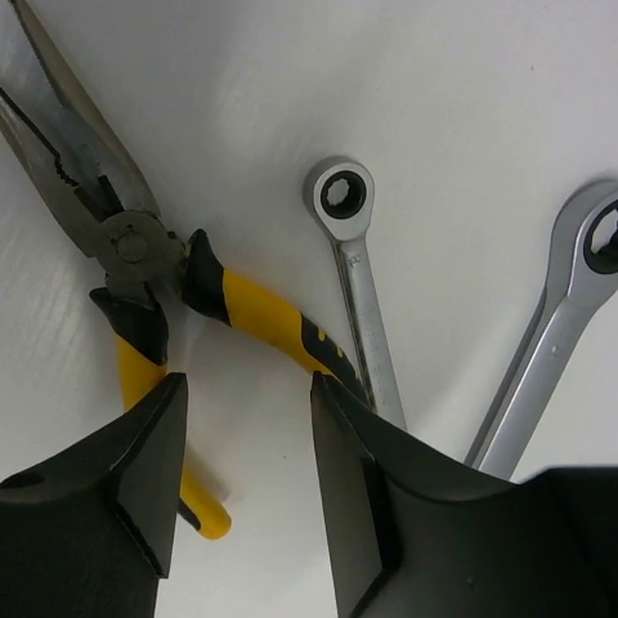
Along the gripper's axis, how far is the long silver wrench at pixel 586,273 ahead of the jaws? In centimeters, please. Around 3.5 cm.
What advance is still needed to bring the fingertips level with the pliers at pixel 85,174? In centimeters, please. Around 2.7 cm.
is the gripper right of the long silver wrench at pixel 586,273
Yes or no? No.
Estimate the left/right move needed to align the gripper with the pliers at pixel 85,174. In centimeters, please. Left 3.9 cm.
